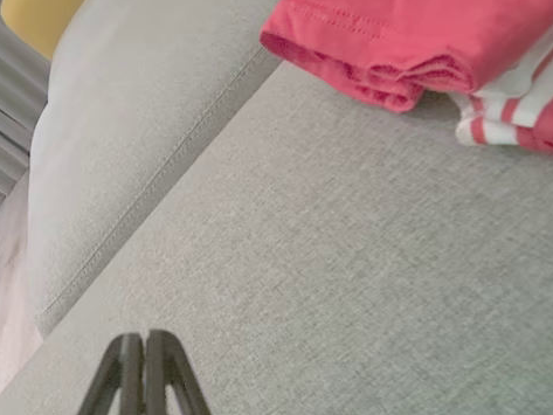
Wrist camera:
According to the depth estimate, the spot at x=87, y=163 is 715 millimeters from the camera.
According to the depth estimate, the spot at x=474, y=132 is 205 millimeters from the camera.
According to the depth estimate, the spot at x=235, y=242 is 284 millimeters from the camera.
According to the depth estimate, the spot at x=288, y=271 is 242 millimeters from the camera.
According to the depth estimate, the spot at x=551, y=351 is 158 millimeters from the camera.
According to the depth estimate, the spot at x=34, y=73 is 3423 millimeters from the camera.
